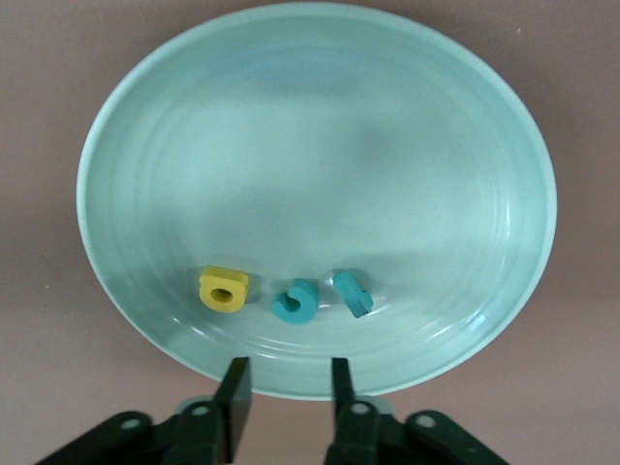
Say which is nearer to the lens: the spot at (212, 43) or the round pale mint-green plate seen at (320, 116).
the spot at (212, 43)
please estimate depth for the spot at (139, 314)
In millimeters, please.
185 mm
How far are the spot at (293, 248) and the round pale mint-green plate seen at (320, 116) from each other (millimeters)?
66 mm
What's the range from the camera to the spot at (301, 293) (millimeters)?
190 mm
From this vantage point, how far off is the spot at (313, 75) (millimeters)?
138 mm
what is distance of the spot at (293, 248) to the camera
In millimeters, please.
185 mm
